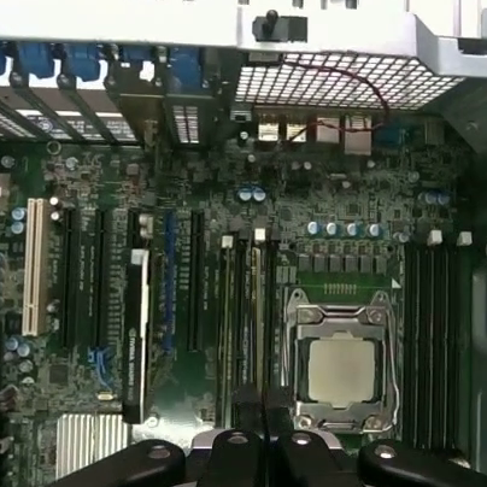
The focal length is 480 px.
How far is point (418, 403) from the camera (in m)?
0.315
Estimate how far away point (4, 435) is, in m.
0.300
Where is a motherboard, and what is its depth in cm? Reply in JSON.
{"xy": [163, 280], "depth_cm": 27.3}
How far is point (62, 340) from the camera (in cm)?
29.7
